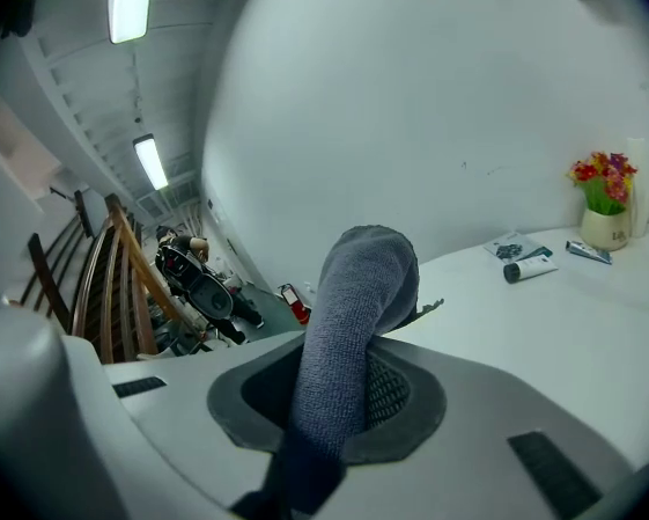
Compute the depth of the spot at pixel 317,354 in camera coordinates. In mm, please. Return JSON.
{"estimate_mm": 76}
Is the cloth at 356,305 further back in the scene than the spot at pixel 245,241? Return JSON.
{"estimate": false}
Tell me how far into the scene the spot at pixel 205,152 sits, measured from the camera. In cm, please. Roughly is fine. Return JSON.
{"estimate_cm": 162}
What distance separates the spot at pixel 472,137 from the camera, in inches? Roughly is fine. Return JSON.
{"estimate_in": 11}
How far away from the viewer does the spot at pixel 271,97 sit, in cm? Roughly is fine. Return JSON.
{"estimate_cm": 63}
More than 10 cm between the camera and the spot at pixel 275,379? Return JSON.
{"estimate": false}
